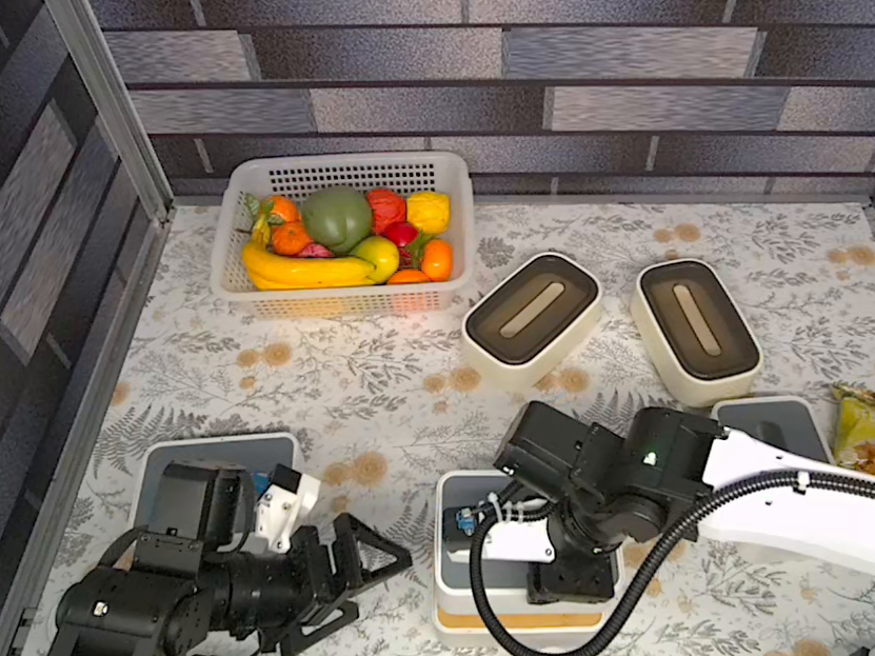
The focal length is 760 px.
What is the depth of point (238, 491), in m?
0.602
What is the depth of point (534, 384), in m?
1.001
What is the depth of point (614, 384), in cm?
102.4
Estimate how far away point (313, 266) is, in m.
1.001
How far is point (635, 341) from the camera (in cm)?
106.2
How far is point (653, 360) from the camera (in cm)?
102.5
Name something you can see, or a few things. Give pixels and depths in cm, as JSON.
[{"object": "white plastic fruit basket", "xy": [301, 233], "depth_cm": 109.7}, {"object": "yellow-green toy lemon", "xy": [379, 250], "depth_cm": 106.1}, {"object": "yellow toy banana", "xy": [267, 272], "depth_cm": 102.0}, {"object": "orange toy fruit", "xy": [437, 258], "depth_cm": 108.5}]
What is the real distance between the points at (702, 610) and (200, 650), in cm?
54.5
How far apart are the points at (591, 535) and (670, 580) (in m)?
0.321
